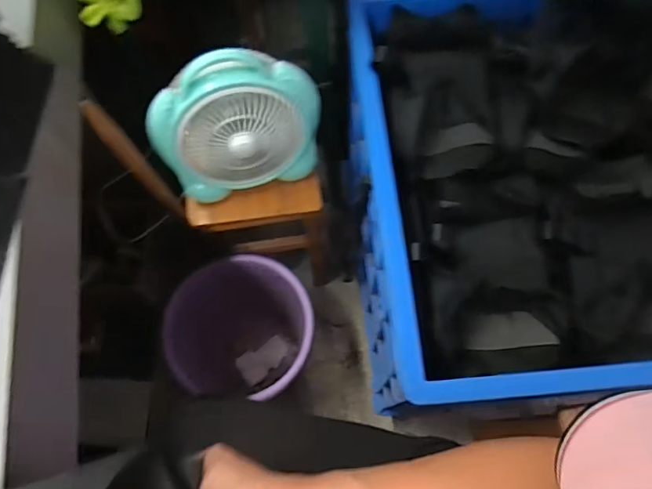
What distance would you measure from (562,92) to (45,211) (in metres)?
0.660

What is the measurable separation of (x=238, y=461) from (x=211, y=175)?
1.638 ft

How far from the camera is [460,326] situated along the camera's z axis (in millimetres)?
609

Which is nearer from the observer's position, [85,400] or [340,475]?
[340,475]

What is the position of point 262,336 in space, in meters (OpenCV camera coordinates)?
(-0.151, 0.221, 1.144)

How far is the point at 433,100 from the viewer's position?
0.673m

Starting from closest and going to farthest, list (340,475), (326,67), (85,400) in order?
1. (340,475)
2. (85,400)
3. (326,67)

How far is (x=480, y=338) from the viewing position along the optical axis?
0.597m

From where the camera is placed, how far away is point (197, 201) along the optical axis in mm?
805

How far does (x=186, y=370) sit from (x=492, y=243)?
1.897ft

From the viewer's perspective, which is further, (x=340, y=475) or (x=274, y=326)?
(x=274, y=326)

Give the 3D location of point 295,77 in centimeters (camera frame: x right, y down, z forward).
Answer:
(-4.3, -23.1, 66.1)

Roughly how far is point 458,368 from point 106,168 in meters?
0.691

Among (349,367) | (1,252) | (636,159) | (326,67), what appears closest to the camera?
(1,252)

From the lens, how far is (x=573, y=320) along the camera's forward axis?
1.879 feet

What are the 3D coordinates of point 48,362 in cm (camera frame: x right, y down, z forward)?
(-27.3, 11.6, 46.9)

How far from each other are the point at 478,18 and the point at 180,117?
0.463 metres

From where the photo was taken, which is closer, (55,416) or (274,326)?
(55,416)

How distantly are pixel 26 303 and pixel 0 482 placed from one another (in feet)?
0.489

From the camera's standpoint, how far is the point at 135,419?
826mm

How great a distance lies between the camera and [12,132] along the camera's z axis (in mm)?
471

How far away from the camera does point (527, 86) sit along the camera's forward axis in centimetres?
69.4

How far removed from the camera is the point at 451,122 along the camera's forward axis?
0.690 metres
